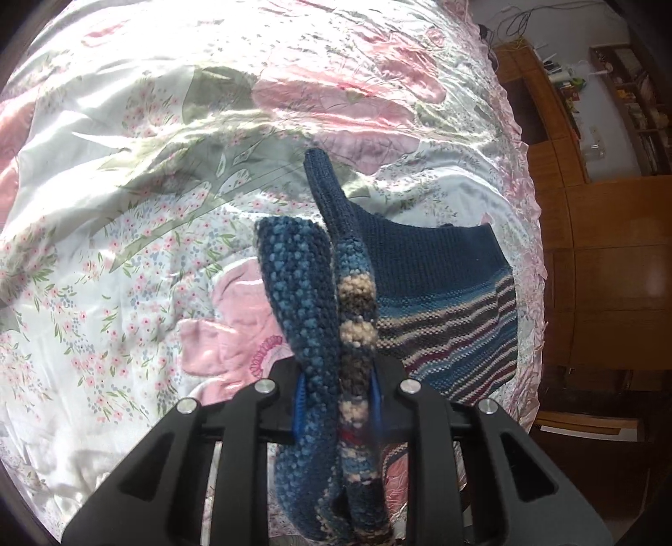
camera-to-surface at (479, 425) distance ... 6.1 centimeters
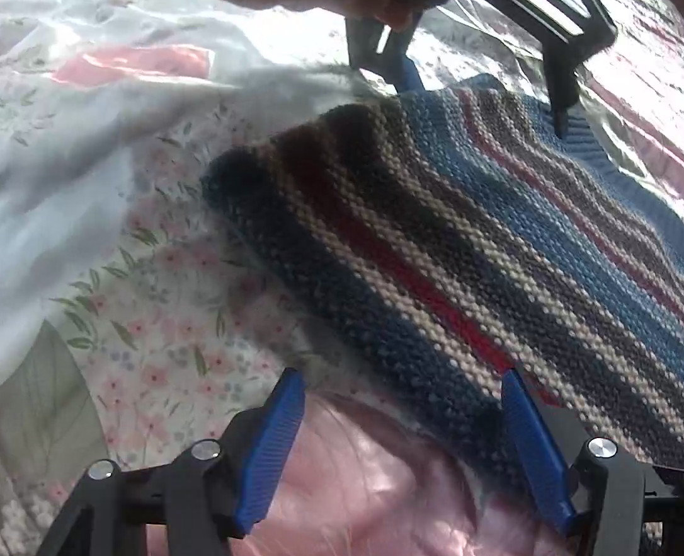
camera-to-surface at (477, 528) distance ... 9.6 centimeters
